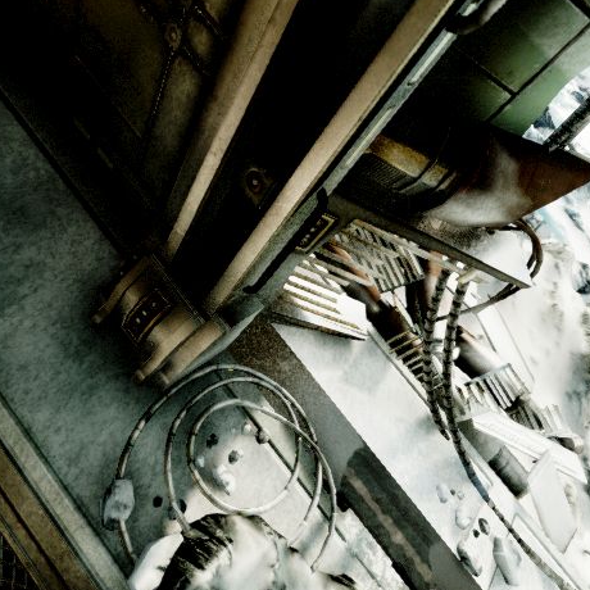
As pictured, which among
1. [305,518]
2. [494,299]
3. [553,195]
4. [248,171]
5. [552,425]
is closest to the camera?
[248,171]

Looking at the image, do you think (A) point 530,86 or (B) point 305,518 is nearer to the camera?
(A) point 530,86

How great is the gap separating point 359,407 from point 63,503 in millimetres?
1377

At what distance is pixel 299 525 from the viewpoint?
5.37ft

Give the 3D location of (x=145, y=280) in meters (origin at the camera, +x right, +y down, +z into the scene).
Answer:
(-0.55, -0.05, 1.47)

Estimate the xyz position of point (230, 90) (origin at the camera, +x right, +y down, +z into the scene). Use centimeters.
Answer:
(-20, -63, 128)

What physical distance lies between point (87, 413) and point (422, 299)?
2.31 m

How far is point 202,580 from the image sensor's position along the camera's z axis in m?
1.20

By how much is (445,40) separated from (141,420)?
4.85ft

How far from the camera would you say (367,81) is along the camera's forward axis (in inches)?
32.3

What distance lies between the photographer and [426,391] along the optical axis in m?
2.25

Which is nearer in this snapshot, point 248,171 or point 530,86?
point 248,171

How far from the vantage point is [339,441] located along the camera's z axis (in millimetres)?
1946

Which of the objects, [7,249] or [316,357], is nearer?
[7,249]

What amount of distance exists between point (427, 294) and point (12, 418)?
102 inches

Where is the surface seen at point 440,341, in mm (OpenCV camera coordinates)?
(961, 319, 2771)

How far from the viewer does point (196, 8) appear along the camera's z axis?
1272 millimetres

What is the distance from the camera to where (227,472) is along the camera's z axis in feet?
5.15

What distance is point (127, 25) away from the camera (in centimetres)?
148

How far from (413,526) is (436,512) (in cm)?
18

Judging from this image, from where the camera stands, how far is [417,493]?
2.02 m

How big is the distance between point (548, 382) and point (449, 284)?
1647 mm

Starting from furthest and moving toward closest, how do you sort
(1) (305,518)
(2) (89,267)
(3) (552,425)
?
(3) (552,425), (2) (89,267), (1) (305,518)
